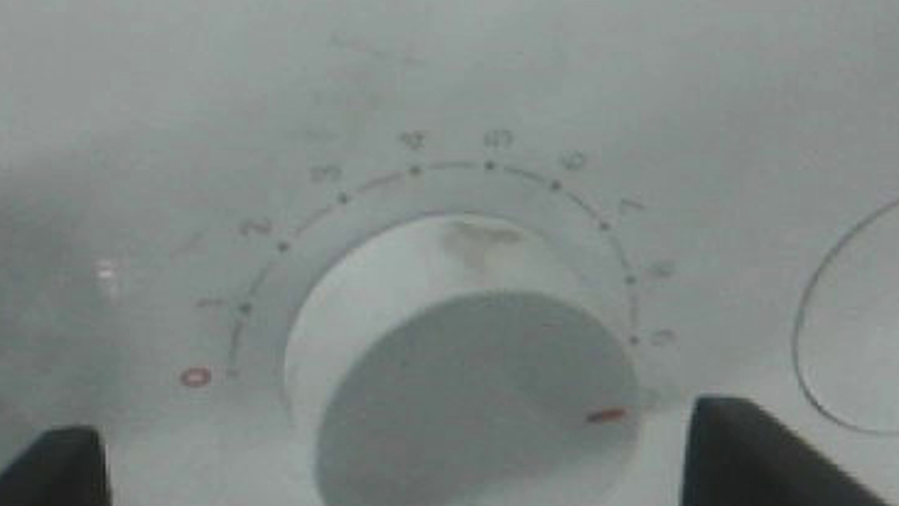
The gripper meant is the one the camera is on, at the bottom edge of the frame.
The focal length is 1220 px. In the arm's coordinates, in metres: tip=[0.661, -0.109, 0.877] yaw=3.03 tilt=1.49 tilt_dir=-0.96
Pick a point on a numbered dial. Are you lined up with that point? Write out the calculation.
Numbered dial: at (453, 389)
Where the gripper would land, going straight down: (368, 502)
Offset right in the image ~ 0.002 m
Offset up in the image ~ 0.010 m
Image right, in the arm's axes = (cos(yaw), sin(yaw)) = (cos(3.03), sin(3.03)) = (-0.994, 0.111)
Image up, in the arm's axes = (-sin(yaw), cos(yaw)) = (-0.111, -0.994)
Move = offset right * image right + offset up * image up = 0.002 * (-0.994, 0.111) + 0.010 * (-0.111, -0.994) = (-0.003, -0.010) m
Goal = tip + move = (0.661, -0.109) + (-0.003, -0.010) = (0.658, -0.119) m
Length of the move = sqrt((-0.003)**2 + (-0.010)**2) = 0.010 m
Lined up (within 0.02 m)? 0.010 < 0.02, so yes
